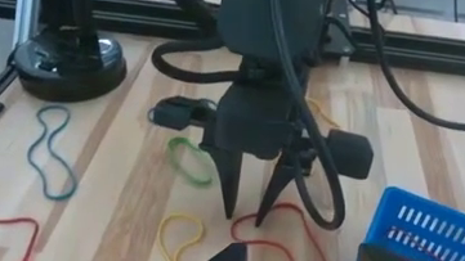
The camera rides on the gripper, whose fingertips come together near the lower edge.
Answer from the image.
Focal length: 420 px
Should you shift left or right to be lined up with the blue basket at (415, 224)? right
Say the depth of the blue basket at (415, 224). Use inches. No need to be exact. 14
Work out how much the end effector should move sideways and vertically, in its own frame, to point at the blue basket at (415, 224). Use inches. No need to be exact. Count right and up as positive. (5, -4)
